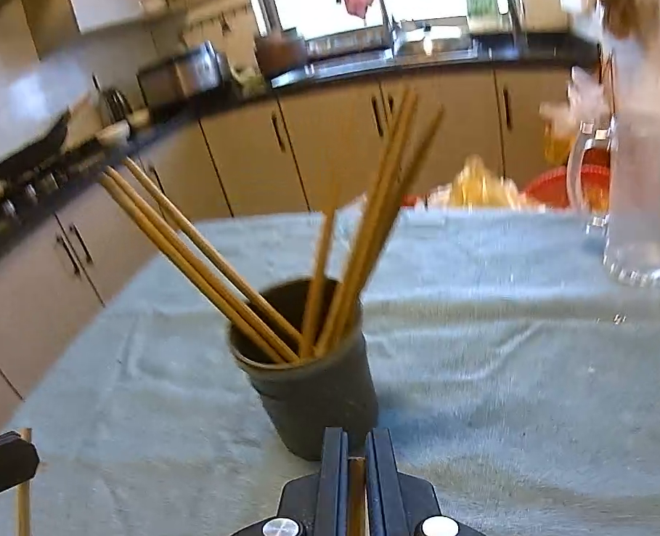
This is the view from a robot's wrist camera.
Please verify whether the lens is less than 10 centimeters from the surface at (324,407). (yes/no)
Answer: No.
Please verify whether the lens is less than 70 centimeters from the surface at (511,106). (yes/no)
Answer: No.
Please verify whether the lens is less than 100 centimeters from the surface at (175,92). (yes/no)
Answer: No.
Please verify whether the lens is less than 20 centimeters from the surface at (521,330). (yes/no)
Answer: No.
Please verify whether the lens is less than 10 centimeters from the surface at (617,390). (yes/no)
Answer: No.
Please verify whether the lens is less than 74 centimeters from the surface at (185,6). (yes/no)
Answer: No.
